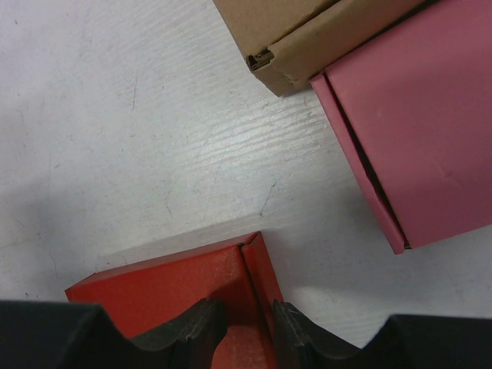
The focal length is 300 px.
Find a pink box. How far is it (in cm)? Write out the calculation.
Position in the image: (405, 100)
Endpoints: (394, 27), (487, 224)
Size in pixels = sqrt((487 - 394)^2 + (224 - 27)^2) = 218 px
Real size ≈ 7.6 cm
Distance from the camera = focal length * real size / size in pixels = 300 * 7.6 / 218 = 10.5 cm
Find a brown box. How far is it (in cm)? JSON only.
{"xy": [282, 36], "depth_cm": 8.5}
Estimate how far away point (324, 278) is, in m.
0.153
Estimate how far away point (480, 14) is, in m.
0.093
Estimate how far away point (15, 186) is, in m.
0.211
